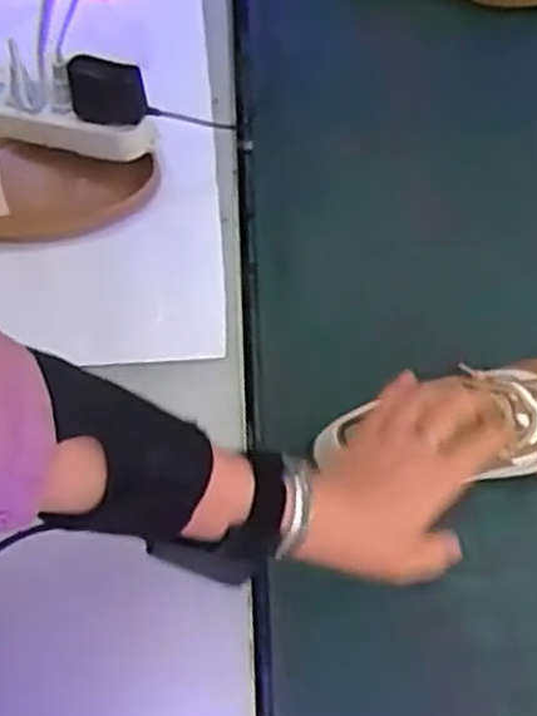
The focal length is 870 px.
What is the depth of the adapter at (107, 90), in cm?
65.1
